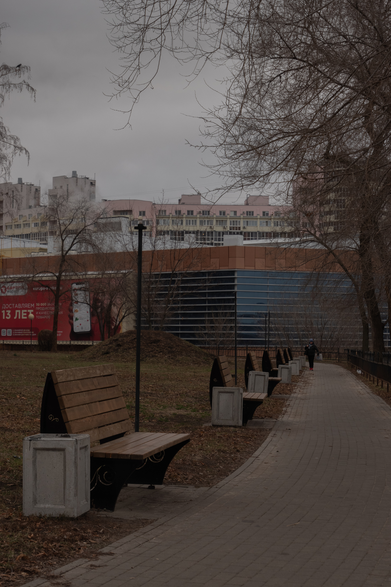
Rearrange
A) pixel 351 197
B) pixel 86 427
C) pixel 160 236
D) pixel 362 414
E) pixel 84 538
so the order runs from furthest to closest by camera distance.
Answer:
pixel 160 236, pixel 362 414, pixel 351 197, pixel 86 427, pixel 84 538

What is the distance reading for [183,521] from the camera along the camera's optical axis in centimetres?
540

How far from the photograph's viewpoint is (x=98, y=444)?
6254 mm

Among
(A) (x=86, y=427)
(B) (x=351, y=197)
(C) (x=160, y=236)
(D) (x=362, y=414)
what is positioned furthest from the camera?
(C) (x=160, y=236)

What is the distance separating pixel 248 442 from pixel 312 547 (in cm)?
509

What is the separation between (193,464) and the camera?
7902 mm

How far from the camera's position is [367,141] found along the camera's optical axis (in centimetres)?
1061

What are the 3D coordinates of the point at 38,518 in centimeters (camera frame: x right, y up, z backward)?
(-124, -178, -506)

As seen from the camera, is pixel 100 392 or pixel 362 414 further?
pixel 362 414

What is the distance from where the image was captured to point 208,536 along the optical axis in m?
4.96

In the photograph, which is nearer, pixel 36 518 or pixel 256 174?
pixel 36 518

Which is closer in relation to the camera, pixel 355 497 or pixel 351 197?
pixel 355 497

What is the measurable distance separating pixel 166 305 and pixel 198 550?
1619 inches

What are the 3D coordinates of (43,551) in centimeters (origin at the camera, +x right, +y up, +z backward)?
(-104, -177, -439)

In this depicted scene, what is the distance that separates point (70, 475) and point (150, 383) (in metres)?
13.6

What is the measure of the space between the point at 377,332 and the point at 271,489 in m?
25.8

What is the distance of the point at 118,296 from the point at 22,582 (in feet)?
166

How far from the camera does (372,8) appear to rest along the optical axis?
8977mm

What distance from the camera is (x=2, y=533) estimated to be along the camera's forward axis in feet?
15.4

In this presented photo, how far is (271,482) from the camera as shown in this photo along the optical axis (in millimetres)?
7039

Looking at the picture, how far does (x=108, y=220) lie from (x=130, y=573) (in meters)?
50.2

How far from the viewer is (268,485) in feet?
22.5

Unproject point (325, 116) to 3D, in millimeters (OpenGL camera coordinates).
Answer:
(1785, 2434, -8805)
